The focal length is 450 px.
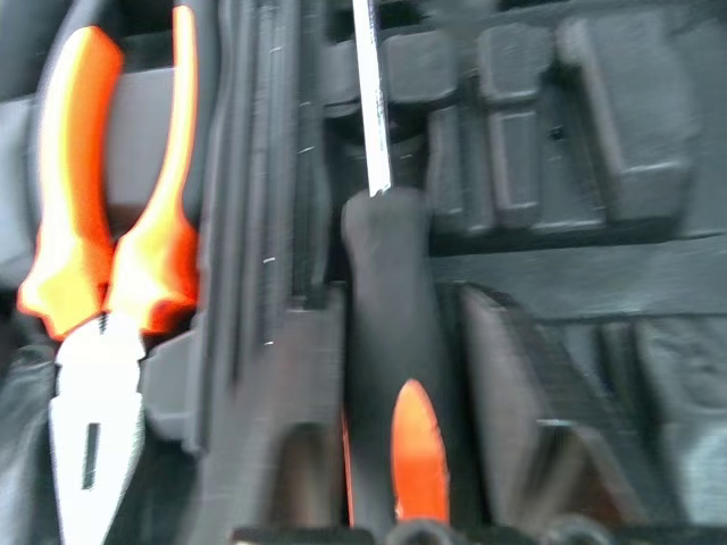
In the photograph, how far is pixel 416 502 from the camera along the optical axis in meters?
0.07

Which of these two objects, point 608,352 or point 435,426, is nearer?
point 435,426

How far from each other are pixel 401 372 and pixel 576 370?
27 millimetres

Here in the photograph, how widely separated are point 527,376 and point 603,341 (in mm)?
42

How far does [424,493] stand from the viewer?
67mm

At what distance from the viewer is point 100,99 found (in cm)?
12.4

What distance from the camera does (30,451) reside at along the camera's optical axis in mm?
103

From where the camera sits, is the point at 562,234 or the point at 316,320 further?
the point at 562,234

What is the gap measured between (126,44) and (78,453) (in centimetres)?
11.8

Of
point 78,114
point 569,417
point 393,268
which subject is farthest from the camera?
point 78,114

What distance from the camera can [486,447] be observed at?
7.0 cm

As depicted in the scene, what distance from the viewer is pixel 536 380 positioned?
64mm

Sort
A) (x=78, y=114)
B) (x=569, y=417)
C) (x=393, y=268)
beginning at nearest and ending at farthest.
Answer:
(x=569, y=417) < (x=393, y=268) < (x=78, y=114)

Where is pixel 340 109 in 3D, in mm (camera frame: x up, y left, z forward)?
(41, 6, 111)

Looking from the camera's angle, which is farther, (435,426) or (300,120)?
(300,120)

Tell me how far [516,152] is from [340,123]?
0.04m

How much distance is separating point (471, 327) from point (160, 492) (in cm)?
7.7

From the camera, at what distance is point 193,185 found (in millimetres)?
108

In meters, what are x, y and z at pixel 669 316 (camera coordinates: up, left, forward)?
(-0.009, -0.068, 0.100)

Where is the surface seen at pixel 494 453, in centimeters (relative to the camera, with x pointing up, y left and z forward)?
(-2.7, -2.0, 6.8)

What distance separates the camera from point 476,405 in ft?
0.25

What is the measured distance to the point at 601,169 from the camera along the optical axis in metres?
0.10

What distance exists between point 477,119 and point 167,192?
7.5 cm
